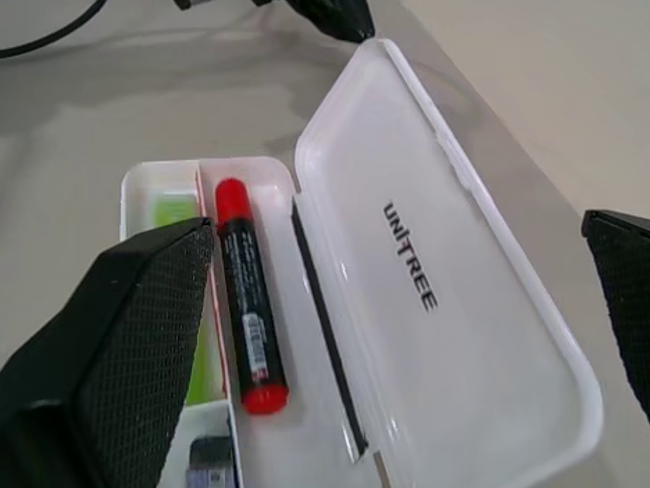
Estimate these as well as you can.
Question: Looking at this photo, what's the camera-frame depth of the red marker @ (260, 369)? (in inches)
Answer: The camera is 8.7 in from the red marker @ (260, 369).

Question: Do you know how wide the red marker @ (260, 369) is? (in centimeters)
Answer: Best guess: 1.8 cm.

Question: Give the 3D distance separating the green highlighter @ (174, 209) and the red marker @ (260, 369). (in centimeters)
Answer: Roughly 10.0 cm.

